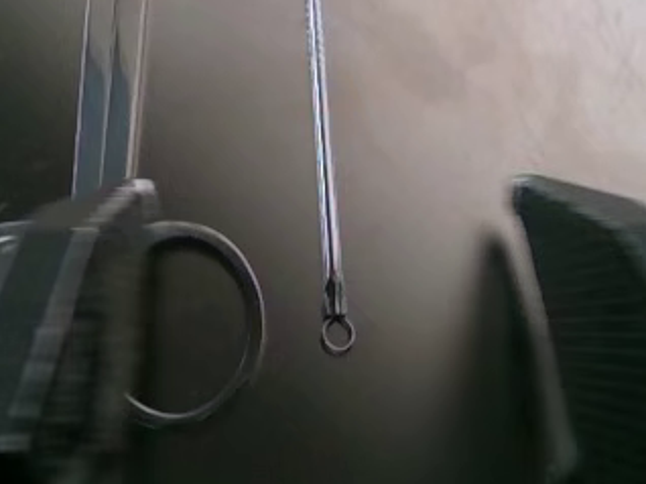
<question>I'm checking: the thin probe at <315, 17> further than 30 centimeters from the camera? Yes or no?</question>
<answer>no</answer>
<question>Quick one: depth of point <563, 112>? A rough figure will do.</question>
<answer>about 12 centimeters</answer>
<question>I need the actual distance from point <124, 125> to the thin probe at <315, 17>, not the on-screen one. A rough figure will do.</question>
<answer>about 3 centimeters</answer>
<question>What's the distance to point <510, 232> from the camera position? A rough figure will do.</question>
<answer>about 12 centimeters</answer>
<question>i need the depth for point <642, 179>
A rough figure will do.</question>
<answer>about 12 centimeters</answer>
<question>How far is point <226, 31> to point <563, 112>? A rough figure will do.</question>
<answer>about 5 centimeters</answer>
